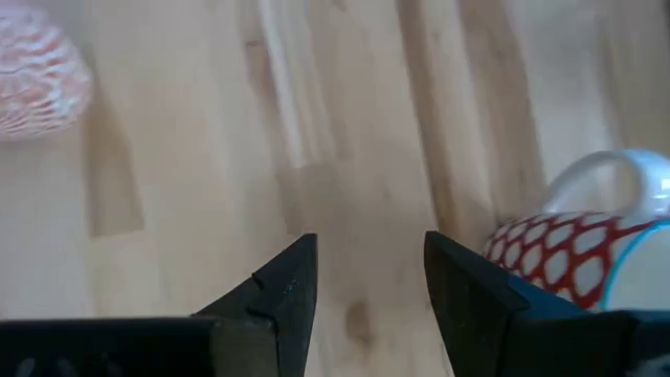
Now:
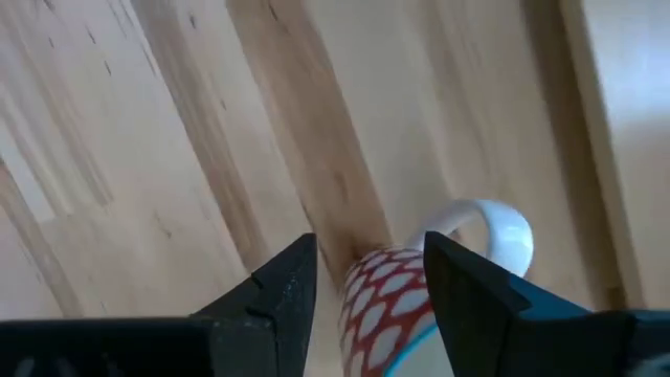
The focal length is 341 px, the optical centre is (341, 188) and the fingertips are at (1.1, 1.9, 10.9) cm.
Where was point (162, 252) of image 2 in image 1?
[379, 213]
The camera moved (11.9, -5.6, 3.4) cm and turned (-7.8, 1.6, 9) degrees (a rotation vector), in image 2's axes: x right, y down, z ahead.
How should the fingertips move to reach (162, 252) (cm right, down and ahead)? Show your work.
Match in image 1: (379, 213)
Lens distortion: small
With the camera's turn undone = (379, 213) rotated by (7.8, -1.6, -9) degrees = (369, 161)
Parallax in x = 369 - 162 = 207 px
Pixels from centre = 369 - 341 = 28 px
Depth = (focal length * move right - pixels from centre * move ahead) / parallax = (341 * 11.9 - 28 * 3.4) / 207 = (4057.9 - 95.2) / 207 = 3962.7 / 207 = 19.1 cm
Right of the camera = (x - centre x) * depth / focal length = (162 - 341) * 19.1 / 341 = -10.0 cm
Down from the camera = (y - centre y) * depth / focal length = (252 - 188) * 19.1 / 341 = 3.6 cm
Offset = (right, down, depth) - fingertips = (-10.0, 3.6, 19.1) - (1.1, 1.9, 10.9) = (-11.1, 1.7, 8.2) cm
Between the fingers? no
